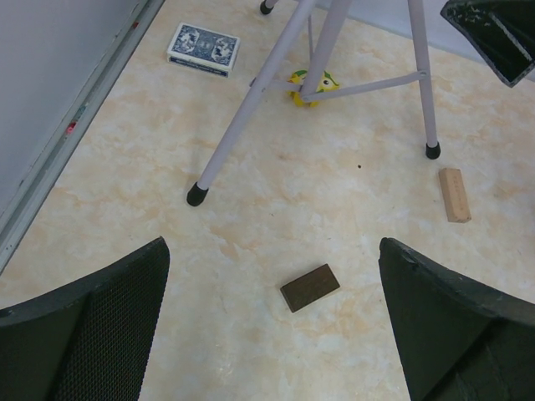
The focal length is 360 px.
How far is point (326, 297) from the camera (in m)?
0.407
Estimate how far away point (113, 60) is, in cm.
50.8
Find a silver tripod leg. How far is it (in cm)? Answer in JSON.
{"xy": [296, 22], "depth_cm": 30.9}
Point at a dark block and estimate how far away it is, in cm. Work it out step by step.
Position in the image: (316, 283)
Endpoints: (286, 300), (333, 274)
Apparent span = sqrt((333 - 286)^2 + (300 - 274)^2) = 54 px
Real span: about 6.1 cm
Depth = focal length * real span / apparent span = 360 * 6.1 / 54 = 40.7 cm
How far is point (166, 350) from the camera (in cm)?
35.7
